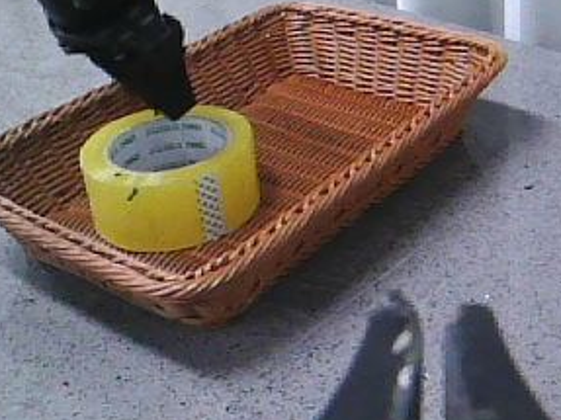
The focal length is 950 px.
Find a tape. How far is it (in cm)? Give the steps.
Position in the image: (169, 182)
Opposite edges: (86, 190), (254, 166)
Apparent size = √((254 - 86)² + (190 - 166)²) = 170 px
True size ≈ 10.4 cm
Depth = focal length × true size / apparent size = 950 × 10.4 / 170 = 58.1 cm
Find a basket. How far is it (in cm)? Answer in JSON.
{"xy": [350, 96], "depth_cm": 77.9}
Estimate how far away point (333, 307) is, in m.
0.568
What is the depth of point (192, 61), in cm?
75.6
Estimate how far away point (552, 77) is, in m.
0.815
